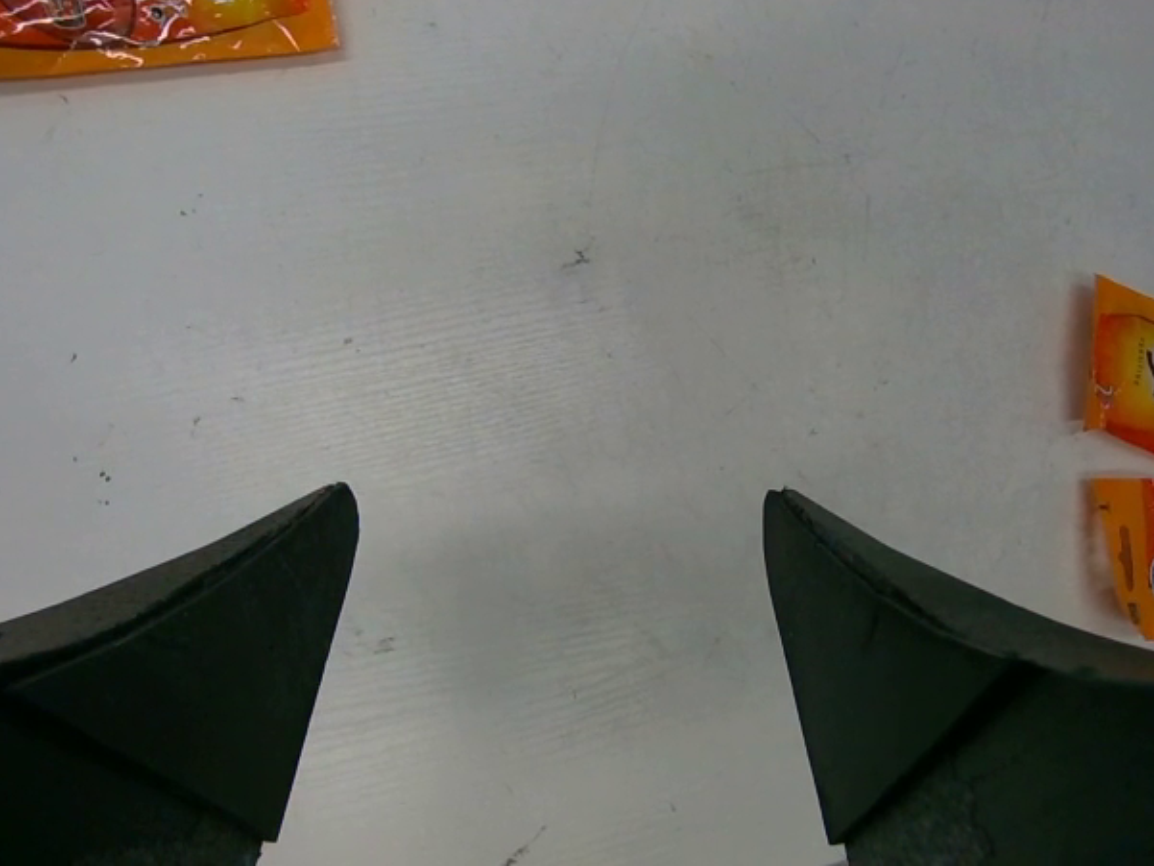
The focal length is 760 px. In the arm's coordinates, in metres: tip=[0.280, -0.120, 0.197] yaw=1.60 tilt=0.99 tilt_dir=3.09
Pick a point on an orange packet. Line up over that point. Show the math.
Orange packet: at (1149, 358)
Where the gripper would land: (531, 494)
Offset right in the image ≈ 0.285 m
Offset up in the image ≈ 0.065 m
Image right, in the arm's axes = (cos(yaw), sin(yaw)) = (cos(1.60), sin(1.60)) = (-0.029, 1.000)
Image up, in the arm's axes = (-sin(yaw), cos(yaw)) = (-1.000, -0.029)
Move = offset right * image right + offset up * image up = 0.285 * (-0.029, 1.000) + 0.065 * (-1.000, -0.029) = (-0.073, 0.283) m
New position = tip + move = (0.280, -0.120) + (-0.073, 0.283) = (0.207, 0.163) m
Length of the move = sqrt((-0.073)^2 + 0.283^2) = 0.292 m
Lined up already (within 0.02 m)? 0.292 >= 0.02, so no
